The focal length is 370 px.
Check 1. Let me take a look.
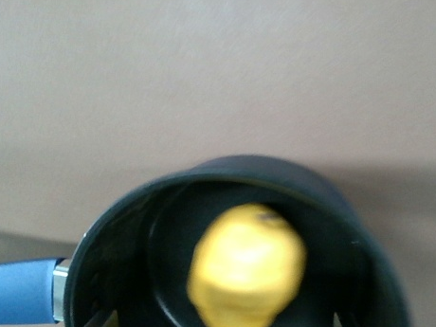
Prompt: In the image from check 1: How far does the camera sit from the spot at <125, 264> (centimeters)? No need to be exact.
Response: Approximately 24 cm.

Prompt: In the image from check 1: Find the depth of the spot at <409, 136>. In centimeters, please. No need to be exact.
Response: I'd estimate 21 cm.

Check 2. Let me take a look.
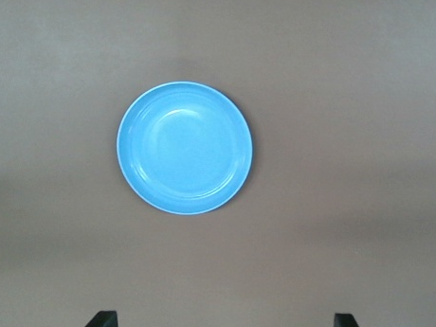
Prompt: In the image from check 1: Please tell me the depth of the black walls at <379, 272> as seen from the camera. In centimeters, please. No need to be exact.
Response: I'd estimate 19 cm.

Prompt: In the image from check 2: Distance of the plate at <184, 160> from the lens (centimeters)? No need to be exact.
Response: I'd estimate 57 cm.

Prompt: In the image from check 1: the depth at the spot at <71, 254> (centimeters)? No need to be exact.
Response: That's 29 cm.

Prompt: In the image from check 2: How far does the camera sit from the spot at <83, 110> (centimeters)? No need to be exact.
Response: Somewhere near 58 cm.

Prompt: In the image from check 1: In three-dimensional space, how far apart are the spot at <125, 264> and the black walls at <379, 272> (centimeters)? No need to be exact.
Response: Estimated: 16 cm.

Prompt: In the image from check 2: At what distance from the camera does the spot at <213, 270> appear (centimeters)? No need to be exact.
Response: 61 cm from the camera.

